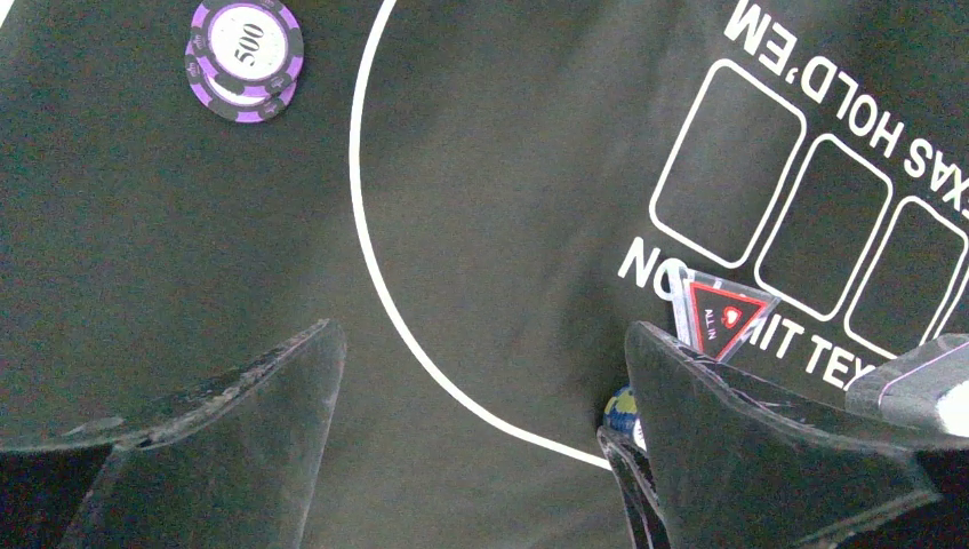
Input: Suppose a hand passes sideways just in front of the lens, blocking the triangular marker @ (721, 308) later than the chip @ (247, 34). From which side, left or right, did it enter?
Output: left
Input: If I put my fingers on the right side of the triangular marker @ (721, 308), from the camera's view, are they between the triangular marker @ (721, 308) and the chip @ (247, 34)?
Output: no
